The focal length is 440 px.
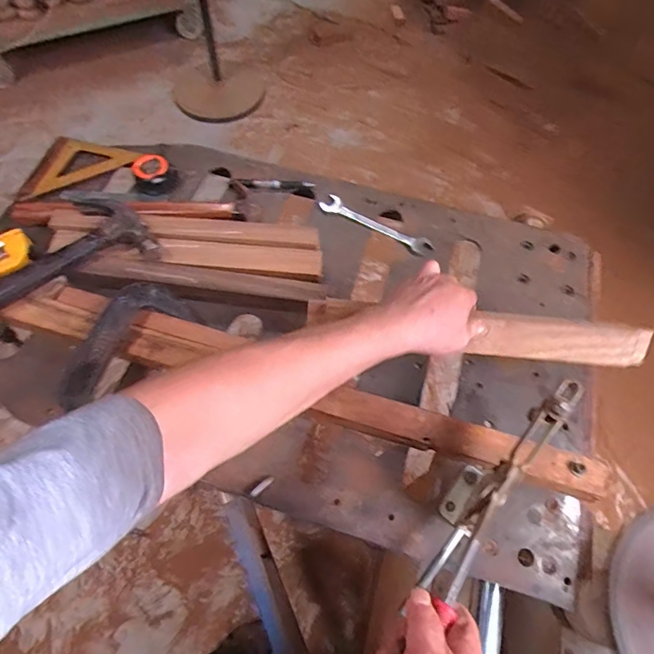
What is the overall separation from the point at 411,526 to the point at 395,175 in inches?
60.26

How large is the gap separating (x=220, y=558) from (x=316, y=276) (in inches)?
36.10

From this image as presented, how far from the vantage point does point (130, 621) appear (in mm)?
1126

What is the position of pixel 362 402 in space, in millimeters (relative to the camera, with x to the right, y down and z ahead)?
(43, 92, 541)

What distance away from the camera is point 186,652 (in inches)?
43.19

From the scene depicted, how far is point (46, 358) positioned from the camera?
0.602 m

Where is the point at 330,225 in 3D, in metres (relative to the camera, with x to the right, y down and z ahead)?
(0.005, -0.159, 0.691)

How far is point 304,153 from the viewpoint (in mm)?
1794

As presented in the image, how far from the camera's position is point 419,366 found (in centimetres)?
59.1

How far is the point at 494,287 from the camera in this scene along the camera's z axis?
64.8 centimetres

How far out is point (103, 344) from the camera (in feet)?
1.762

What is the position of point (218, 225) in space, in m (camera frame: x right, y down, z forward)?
(-0.164, -0.153, 0.666)

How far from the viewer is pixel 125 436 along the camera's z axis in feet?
0.915

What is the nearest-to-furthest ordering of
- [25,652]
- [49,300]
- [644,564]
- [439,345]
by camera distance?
[439,345] → [644,564] → [49,300] → [25,652]

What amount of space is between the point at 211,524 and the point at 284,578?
24.6cm

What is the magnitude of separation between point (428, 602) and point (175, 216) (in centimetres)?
57.9

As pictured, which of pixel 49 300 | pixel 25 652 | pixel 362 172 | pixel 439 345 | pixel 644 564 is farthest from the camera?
pixel 362 172

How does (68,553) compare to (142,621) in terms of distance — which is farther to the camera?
(142,621)

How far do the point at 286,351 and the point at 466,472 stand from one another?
0.309 metres

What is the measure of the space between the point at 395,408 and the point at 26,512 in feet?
1.256

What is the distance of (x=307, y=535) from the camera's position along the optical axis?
48.43 inches

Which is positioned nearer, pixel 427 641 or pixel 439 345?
pixel 427 641

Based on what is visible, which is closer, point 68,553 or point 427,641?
point 68,553
